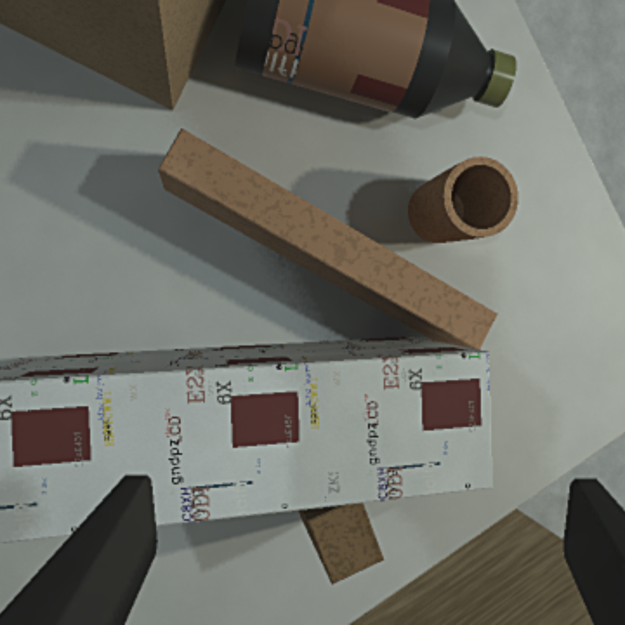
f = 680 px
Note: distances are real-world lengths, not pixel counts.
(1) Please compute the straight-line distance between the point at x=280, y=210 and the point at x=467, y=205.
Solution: 13.4 cm.
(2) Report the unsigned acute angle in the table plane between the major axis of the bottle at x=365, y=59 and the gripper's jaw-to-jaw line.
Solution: 11 deg.
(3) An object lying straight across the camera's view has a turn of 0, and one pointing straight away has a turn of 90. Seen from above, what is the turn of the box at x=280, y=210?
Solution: 29 deg.
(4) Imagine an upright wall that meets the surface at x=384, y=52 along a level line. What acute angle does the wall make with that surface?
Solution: 61 deg.
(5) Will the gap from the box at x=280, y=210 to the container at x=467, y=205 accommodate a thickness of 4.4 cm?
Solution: No.
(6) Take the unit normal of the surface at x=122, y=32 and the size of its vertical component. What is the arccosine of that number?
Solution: 90 deg.
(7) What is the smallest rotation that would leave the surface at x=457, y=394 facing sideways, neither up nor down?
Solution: 90 deg.
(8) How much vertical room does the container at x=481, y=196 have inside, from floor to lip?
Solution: 6.3 cm.
